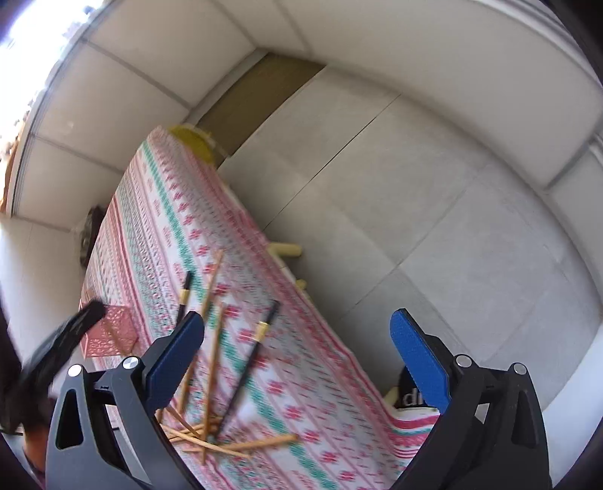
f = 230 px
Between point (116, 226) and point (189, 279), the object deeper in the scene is point (116, 226).
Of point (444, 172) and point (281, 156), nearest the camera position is point (444, 172).
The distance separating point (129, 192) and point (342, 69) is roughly seventy centimetres.
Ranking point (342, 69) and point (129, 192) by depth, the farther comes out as point (342, 69).
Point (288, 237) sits fifty-seven centimetres from the camera.
